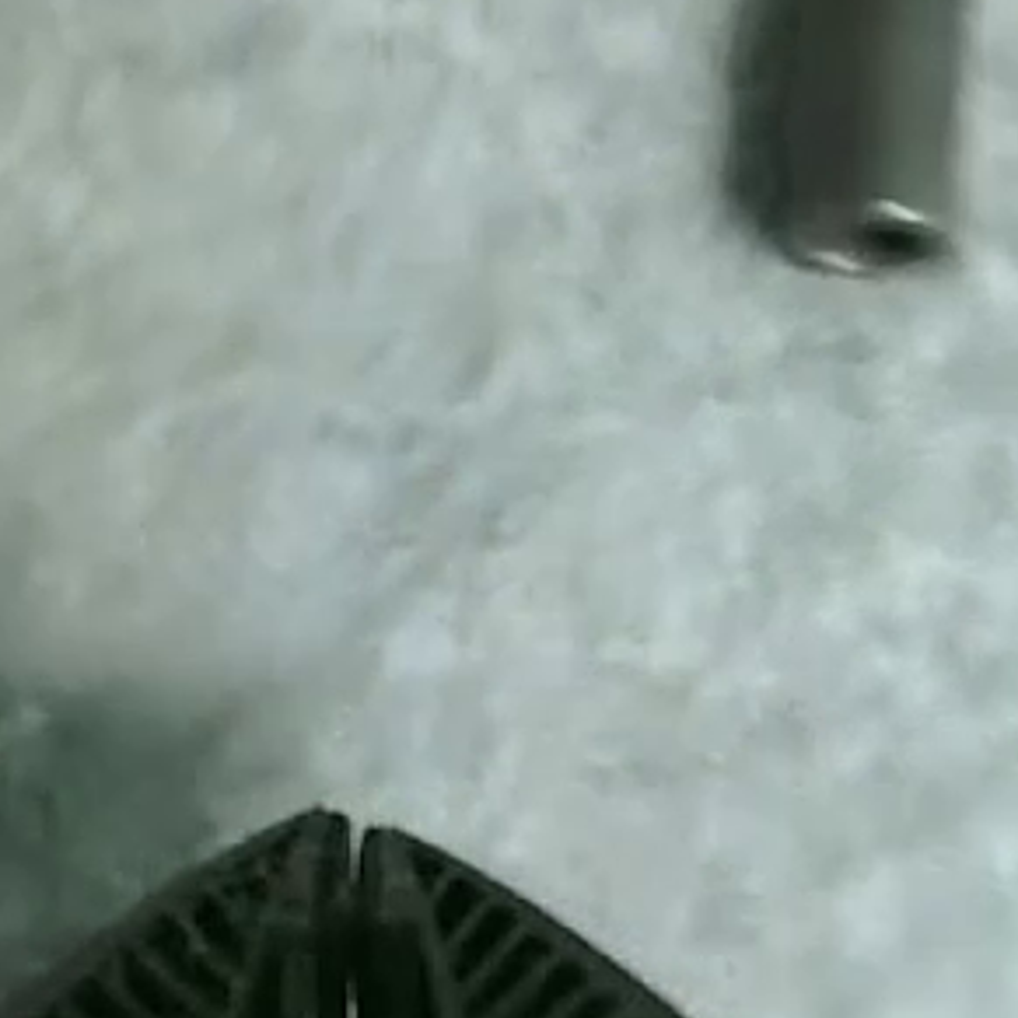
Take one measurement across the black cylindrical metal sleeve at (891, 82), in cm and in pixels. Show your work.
Physical size ≈ 1.6 cm
Edge pixels: (788, 78), (959, 86)
Apparent size = √((959 - 788)² + (86 - 78)²) = 171 px
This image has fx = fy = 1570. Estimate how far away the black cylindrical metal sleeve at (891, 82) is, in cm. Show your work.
Distance = focal length · physical size / apparent size = 1570 · 1.6 / 171 = 14.7 cm
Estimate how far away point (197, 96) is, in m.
0.164
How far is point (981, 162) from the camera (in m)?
0.165
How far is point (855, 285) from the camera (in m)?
0.162
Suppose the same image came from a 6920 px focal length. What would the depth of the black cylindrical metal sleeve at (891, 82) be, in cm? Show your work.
Distance = focal length · physical size / apparent size = 6920 · 1.6 / 171 = 64.7 cm
